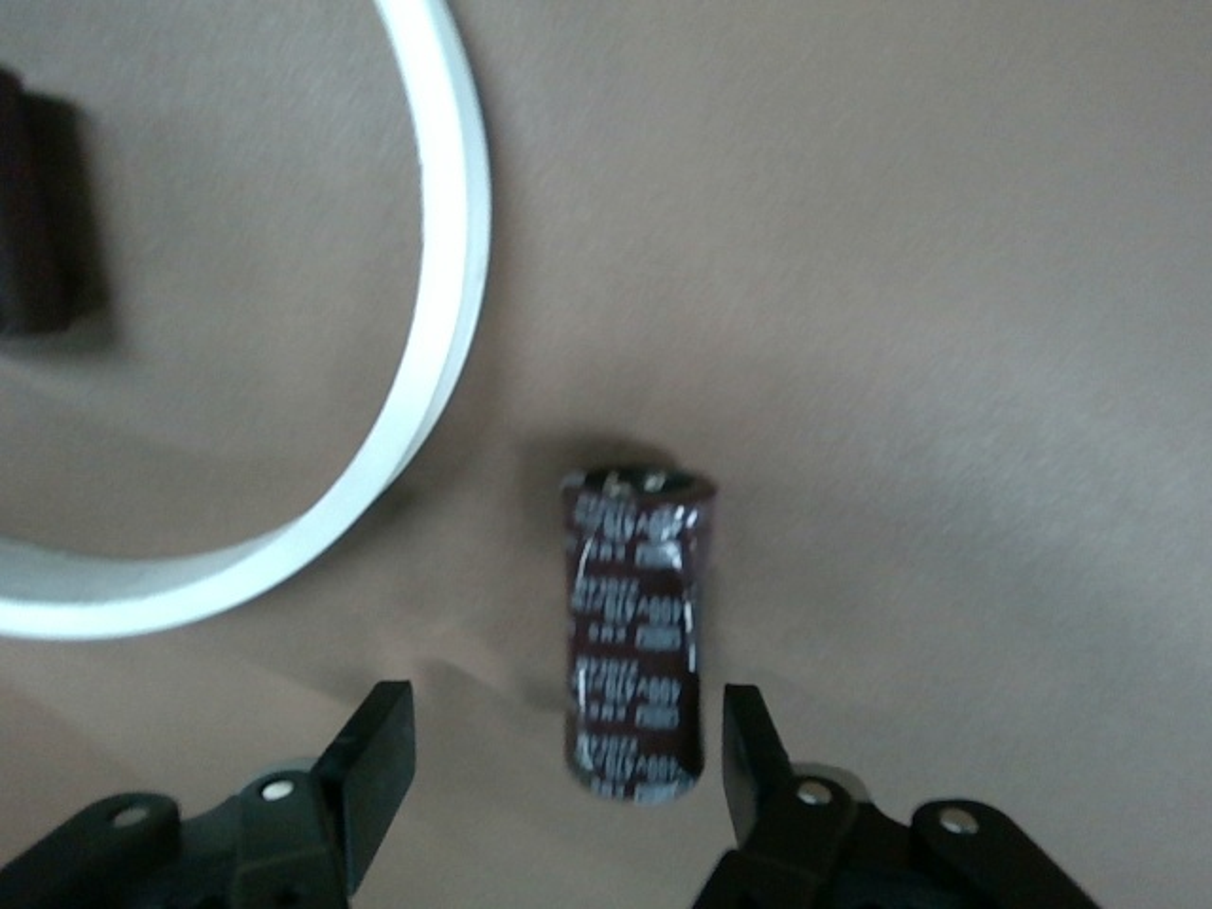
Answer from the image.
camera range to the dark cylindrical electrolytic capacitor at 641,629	0.138 m
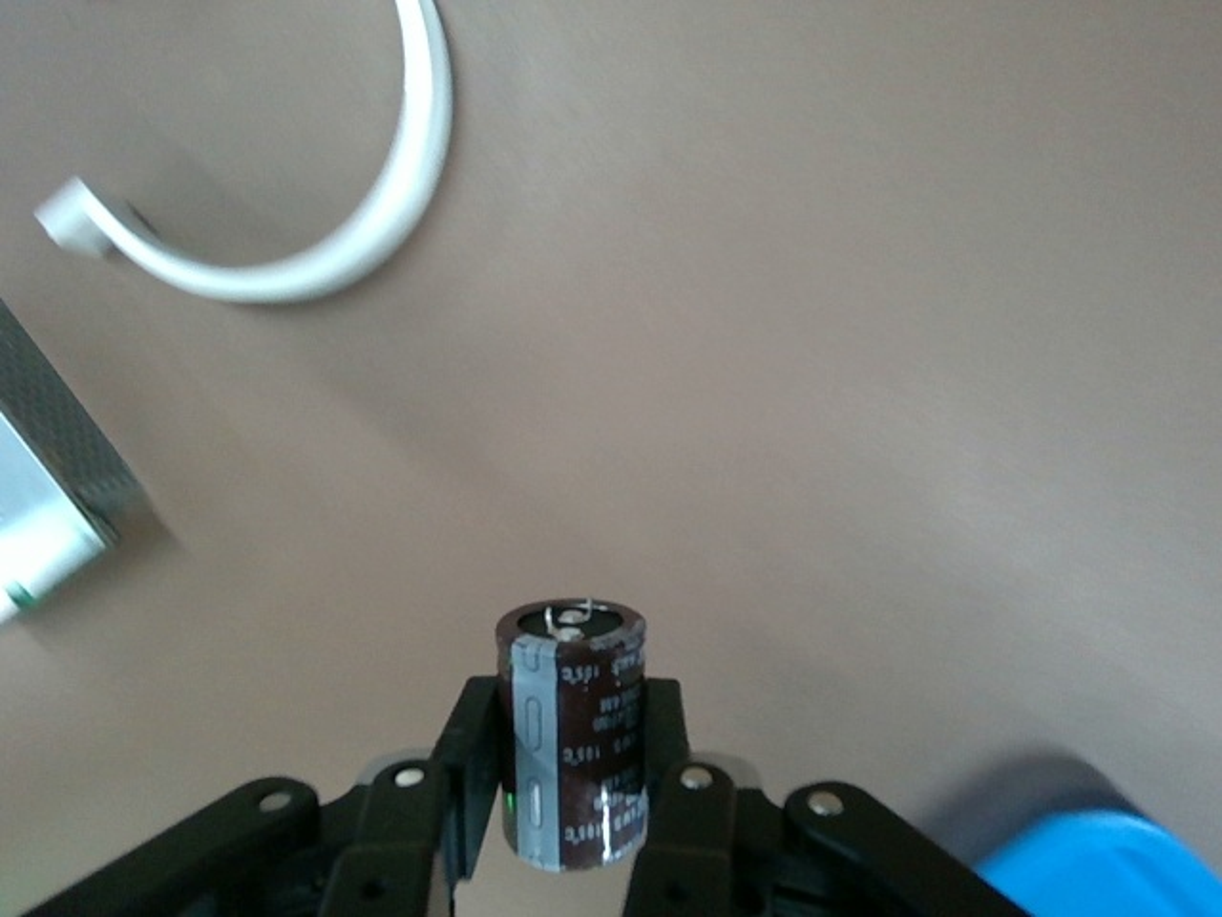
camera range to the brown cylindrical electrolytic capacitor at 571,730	0.137 m
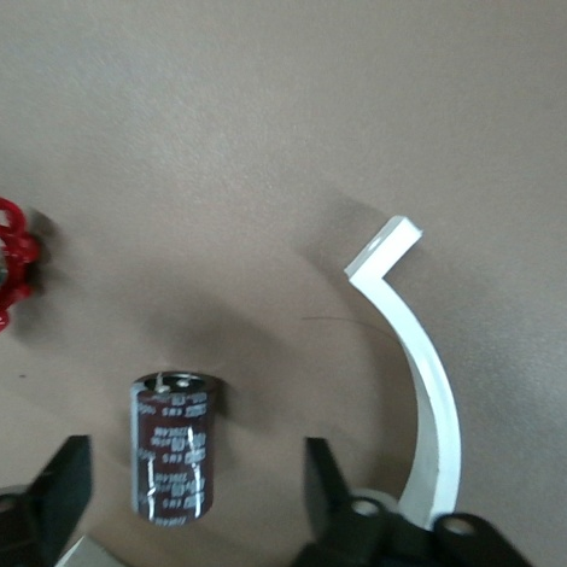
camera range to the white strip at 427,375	0.147 m
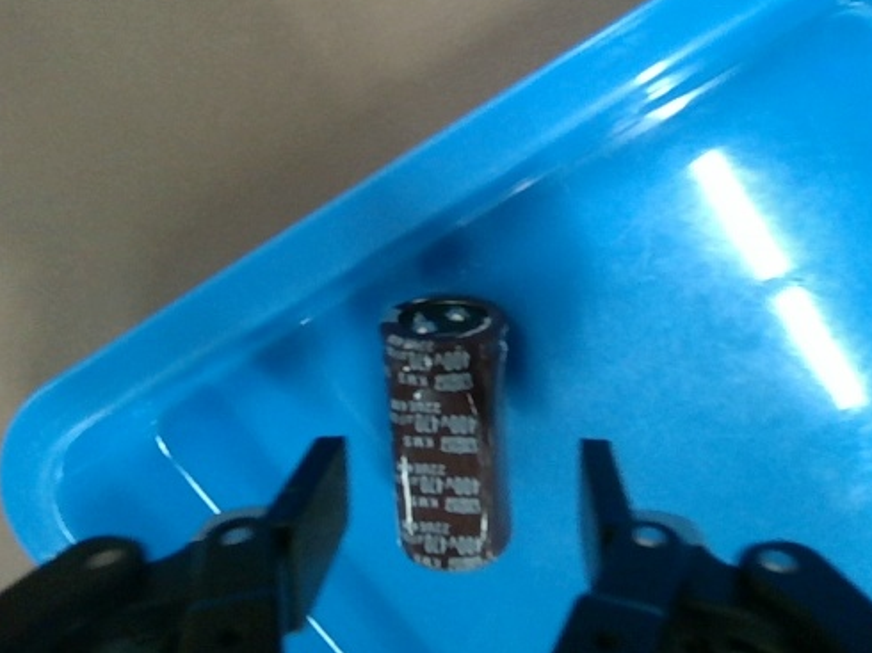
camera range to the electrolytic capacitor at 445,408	0.151 m
